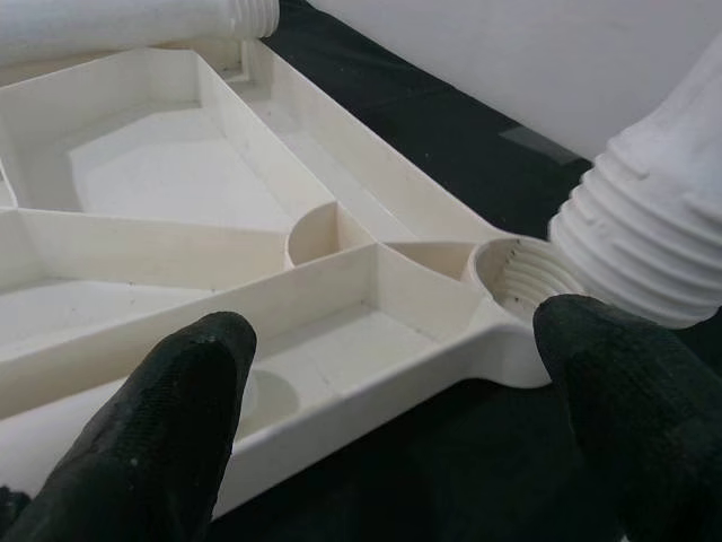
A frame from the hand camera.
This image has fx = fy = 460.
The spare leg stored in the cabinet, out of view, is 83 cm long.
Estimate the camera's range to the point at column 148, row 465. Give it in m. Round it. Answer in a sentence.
That's 0.06 m.
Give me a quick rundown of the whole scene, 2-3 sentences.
An off-white plastic panel with raised ribs lies underside up on a black cloth, with a round threaded hole at its corner. White cylindrical parts with screw threads are at the upper left and right. Two dark gripper fingers reach in from the bottom, and there's a pale wall or panel behind.
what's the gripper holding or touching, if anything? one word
Nothing
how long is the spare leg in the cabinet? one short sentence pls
The spare leg in the cabinet is 83 cm long.
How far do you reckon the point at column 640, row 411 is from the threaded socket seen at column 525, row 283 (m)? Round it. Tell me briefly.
About 0.15 m, straight-line.
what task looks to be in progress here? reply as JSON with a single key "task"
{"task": "screwing a threaded white leg into the corner of an upturned white plastic panel"}
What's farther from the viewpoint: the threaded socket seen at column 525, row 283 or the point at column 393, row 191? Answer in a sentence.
I think the point at column 393, row 191.
